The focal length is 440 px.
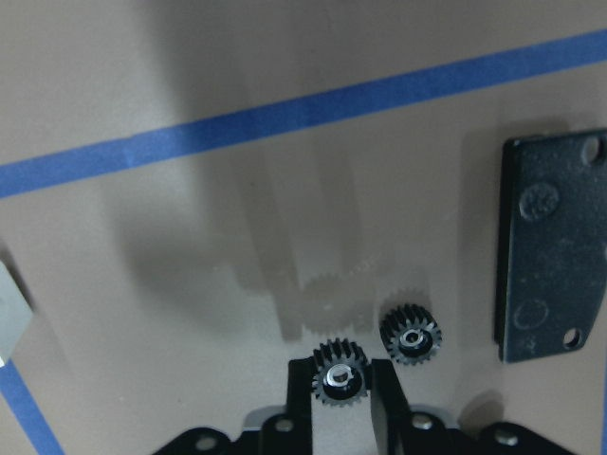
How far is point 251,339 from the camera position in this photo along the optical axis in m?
0.169

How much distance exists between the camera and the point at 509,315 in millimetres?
165

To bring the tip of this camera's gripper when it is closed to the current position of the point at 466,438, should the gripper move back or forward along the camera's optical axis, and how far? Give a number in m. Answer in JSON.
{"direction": "back", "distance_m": 0.045}

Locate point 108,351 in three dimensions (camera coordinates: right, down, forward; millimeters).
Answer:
(-73, 45, 163)

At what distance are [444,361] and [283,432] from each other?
0.315 ft

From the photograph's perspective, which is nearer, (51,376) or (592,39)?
(592,39)

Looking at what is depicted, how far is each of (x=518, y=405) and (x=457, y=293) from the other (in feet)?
0.226

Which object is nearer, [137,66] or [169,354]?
[137,66]

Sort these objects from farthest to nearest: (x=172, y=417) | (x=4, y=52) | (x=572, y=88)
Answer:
(x=172, y=417) → (x=572, y=88) → (x=4, y=52)

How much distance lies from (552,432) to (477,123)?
0.153 m

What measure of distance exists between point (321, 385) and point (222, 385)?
4.5 cm

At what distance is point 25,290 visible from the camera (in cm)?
15.1

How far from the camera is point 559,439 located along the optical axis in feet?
0.677

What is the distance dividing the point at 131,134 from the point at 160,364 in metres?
0.087

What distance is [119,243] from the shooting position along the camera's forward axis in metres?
0.149

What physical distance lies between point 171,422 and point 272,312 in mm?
64

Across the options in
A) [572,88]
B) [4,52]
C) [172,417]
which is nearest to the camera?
[4,52]

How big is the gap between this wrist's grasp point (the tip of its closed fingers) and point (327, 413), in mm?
32

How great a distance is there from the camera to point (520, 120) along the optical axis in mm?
149

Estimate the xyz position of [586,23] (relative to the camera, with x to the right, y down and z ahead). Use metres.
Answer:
(0.090, -0.066, 0.140)

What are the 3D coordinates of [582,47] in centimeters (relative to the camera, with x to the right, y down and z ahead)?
(9.1, -5.9, 14.3)

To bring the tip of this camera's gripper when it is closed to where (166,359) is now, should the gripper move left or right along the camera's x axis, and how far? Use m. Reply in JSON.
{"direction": "left", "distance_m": 0.066}

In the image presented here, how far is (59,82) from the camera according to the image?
130 mm

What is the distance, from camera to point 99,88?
0.432 ft

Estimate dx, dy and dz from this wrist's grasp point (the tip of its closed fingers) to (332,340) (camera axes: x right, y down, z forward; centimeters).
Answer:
(-0.2, -1.4, 1.2)

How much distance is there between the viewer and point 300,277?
0.529 feet
